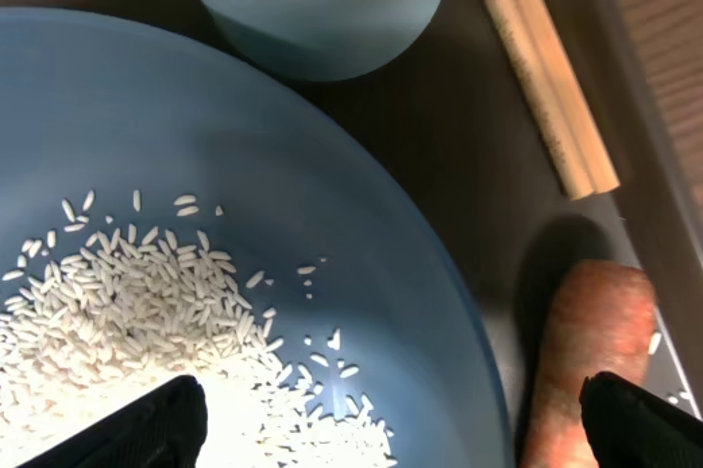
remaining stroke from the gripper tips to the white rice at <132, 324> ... 0.036 m
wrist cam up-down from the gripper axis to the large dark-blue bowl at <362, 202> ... 0.037 m up
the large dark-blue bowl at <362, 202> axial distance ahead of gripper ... 0.021 m
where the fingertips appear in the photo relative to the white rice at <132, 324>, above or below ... below
